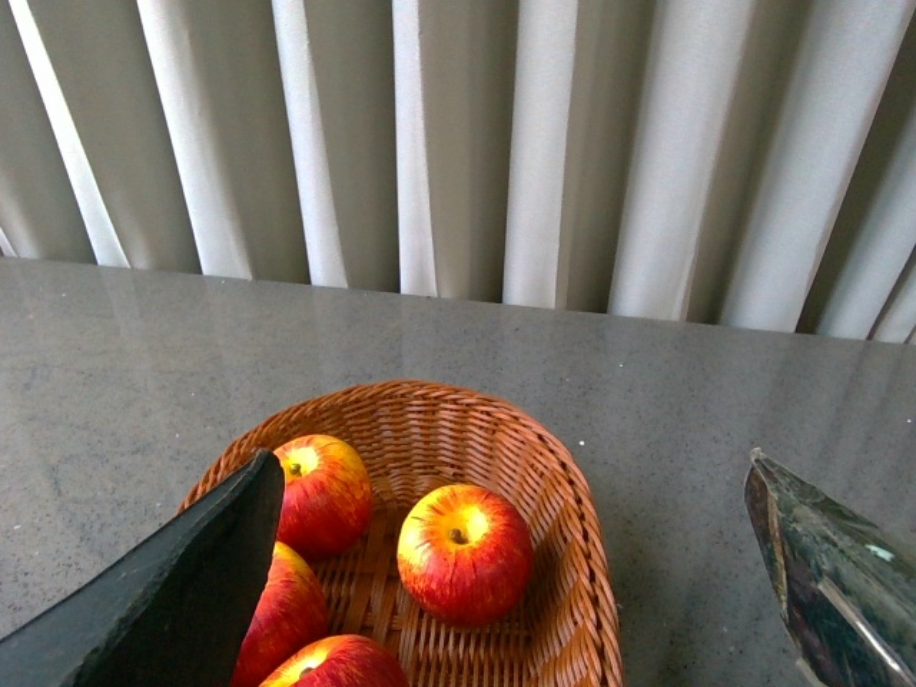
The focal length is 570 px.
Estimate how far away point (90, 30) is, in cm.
61.4
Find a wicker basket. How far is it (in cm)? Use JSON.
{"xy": [424, 435], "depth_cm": 42.0}
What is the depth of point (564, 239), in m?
0.629
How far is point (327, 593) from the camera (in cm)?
33.4
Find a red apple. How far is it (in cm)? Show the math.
Position in the image: (465, 551)
Edge pixels: (440, 619), (488, 491)
Apparent span = √((488 - 440)² + (619 - 491)²) = 137 px
True span ≈ 6.8 cm
Distance from the camera = focal length · true span / apparent span = 570 · 6.8 / 137 = 28.3 cm
